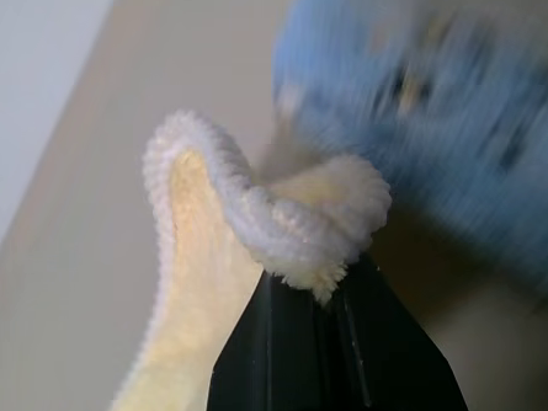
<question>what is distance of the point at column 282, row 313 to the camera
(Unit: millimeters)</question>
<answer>roughly 66 millimeters</answer>
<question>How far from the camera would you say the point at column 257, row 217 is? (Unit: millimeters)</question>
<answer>roughly 76 millimeters</answer>
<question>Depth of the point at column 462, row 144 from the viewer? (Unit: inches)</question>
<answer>roughly 3.7 inches</answer>
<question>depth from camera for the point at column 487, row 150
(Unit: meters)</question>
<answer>roughly 0.090 meters</answer>
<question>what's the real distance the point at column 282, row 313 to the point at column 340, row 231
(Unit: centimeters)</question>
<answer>roughly 1.7 centimeters</answer>
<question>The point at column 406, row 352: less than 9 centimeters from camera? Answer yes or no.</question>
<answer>yes</answer>
